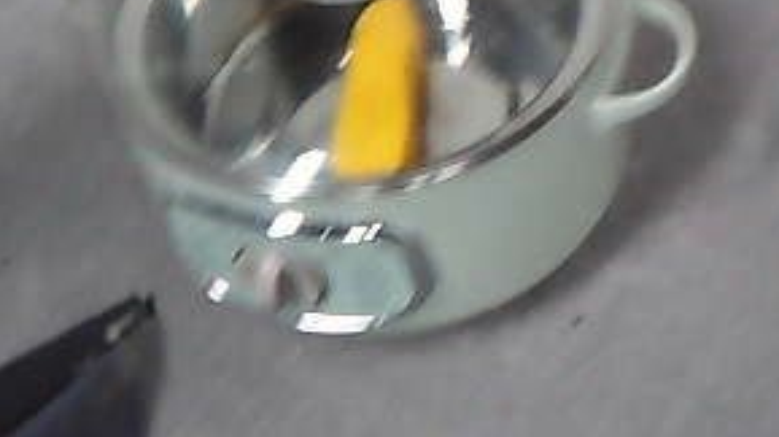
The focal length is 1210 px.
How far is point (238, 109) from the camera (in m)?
0.63
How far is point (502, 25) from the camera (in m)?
0.65
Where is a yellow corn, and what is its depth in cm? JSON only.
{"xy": [381, 82], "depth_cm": 57.8}
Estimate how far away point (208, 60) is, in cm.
61.8
